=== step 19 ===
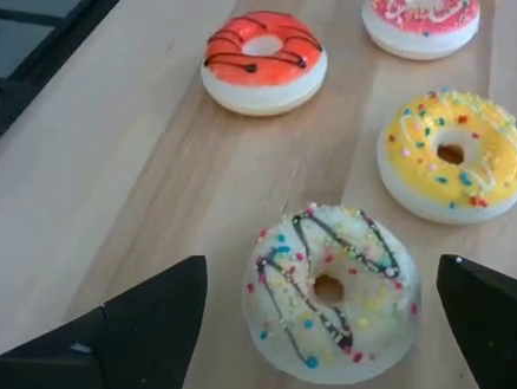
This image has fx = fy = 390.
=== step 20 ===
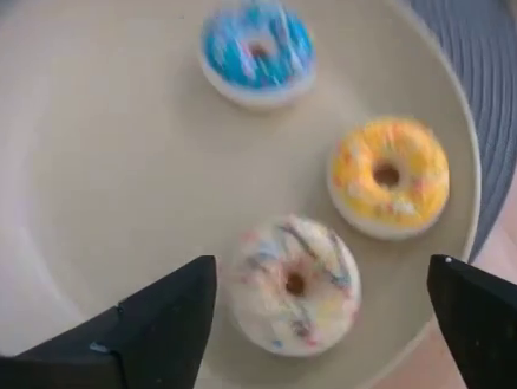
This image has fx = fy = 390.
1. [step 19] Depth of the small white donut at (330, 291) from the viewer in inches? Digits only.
4
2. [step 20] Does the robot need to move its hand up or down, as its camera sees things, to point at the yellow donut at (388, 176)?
up
